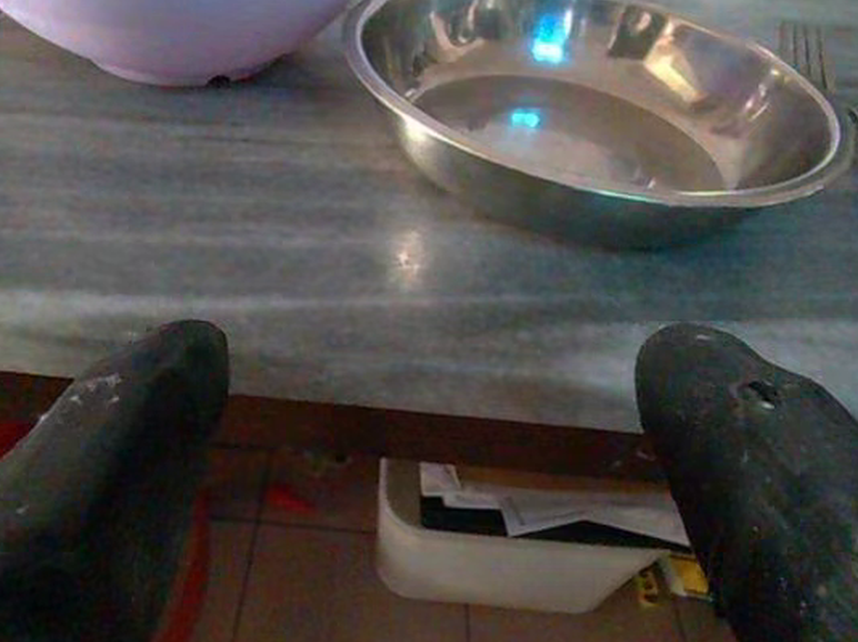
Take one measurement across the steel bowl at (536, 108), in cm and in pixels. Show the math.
Real span ≈ 12.4 cm
Edges: (356, 75), (846, 165)
Span in pixels = √((846 − 356)² + (165 − 75)²) = 498 px
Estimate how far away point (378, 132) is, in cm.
21.1
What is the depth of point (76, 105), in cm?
20.2
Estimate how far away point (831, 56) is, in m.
0.327
